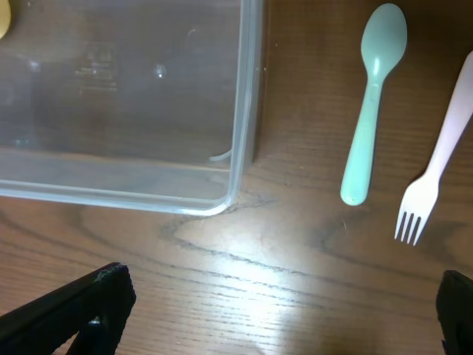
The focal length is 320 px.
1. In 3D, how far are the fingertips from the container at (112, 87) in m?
0.261 meters.
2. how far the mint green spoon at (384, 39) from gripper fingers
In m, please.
0.216 meters.
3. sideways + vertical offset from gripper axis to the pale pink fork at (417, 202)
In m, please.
0.112 meters to the right and 0.057 meters down.
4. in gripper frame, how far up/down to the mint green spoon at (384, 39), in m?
0.065 meters up.
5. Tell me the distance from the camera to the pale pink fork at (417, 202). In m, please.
0.262 meters.
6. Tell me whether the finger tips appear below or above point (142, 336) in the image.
Above.
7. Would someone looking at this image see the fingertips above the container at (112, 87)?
No.
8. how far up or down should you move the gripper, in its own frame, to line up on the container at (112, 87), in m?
0.026 meters up.
